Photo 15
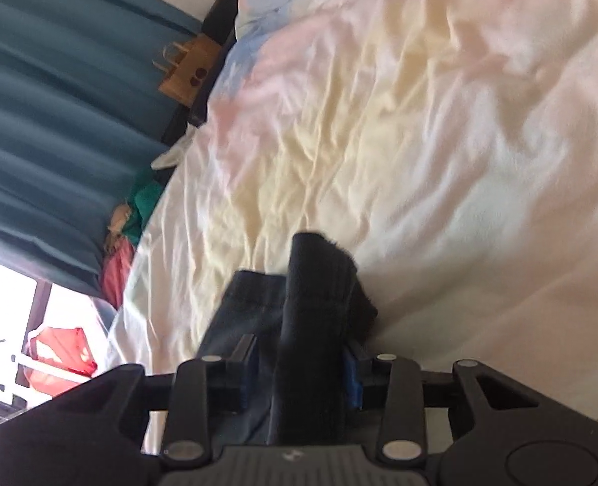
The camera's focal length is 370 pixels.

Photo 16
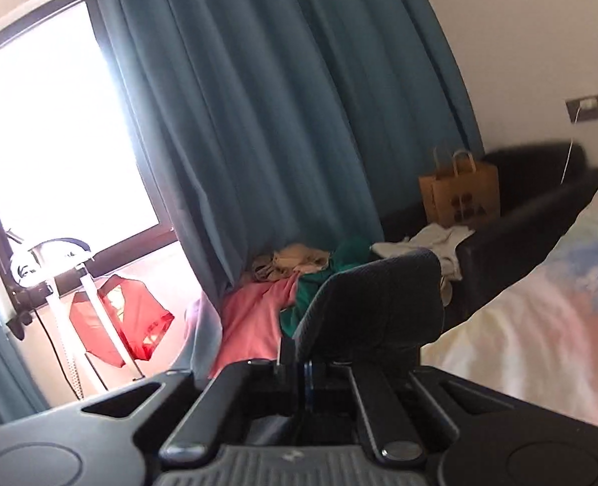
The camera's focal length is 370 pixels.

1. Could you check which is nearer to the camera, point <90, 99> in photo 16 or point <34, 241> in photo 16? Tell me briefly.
point <34, 241> in photo 16
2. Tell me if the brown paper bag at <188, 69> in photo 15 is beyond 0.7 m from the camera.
yes
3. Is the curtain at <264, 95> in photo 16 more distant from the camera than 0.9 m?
yes
